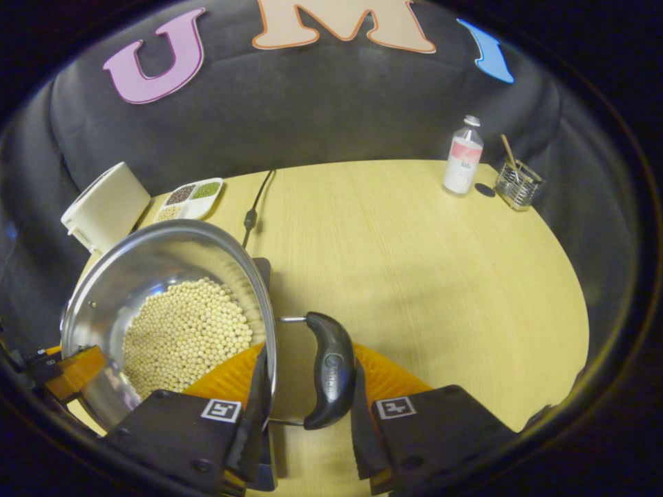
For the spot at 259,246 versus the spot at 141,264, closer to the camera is the spot at 141,264.
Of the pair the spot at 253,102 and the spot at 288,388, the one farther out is the spot at 253,102.
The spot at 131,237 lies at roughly 16.7 cm from the camera.
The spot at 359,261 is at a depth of 30.9 cm.
